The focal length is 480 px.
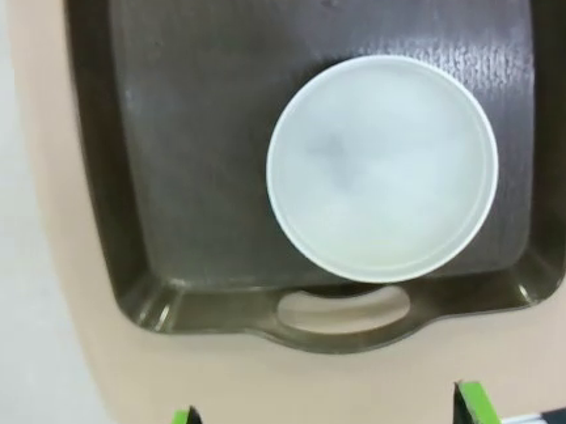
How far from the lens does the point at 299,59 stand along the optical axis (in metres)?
0.253

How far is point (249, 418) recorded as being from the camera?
0.341 metres

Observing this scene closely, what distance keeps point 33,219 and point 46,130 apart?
6.2 centimetres

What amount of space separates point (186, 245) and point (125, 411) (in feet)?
0.514

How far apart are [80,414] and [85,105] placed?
248 millimetres

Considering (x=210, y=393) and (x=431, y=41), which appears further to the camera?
(x=210, y=393)

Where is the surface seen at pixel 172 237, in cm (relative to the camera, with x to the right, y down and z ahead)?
(-7.0, 1.6, 29.3)

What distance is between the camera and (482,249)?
28.9 centimetres

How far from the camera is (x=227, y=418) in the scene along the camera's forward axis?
342 millimetres

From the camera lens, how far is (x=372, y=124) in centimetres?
26.3

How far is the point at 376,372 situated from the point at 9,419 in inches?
12.96

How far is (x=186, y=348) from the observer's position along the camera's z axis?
320 millimetres

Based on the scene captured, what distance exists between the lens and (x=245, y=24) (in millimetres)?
247

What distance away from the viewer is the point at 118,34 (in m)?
0.249

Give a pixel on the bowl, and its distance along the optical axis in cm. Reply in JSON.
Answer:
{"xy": [383, 168], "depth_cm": 27.2}

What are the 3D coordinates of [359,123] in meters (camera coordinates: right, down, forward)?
(0.043, -0.050, 0.263)

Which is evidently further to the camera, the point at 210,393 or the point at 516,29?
the point at 210,393
